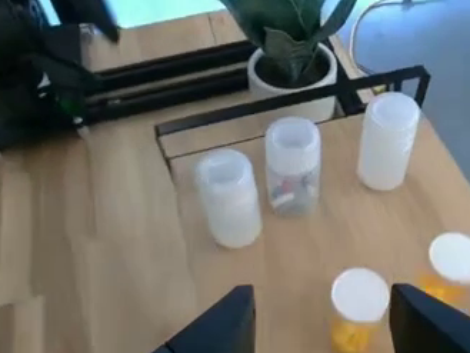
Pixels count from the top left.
the white cap located at (x=456, y=252) lateral offset relative to the gripper: right: 7cm
the white-capped bottle located at (x=225, y=175) lateral position vs fingertips: left: 5cm
forward distance from the jaw tips along the tool axis to the white cap located at (x=456, y=252): 11cm
range to the white-capped bottle located at (x=225, y=175): 26cm
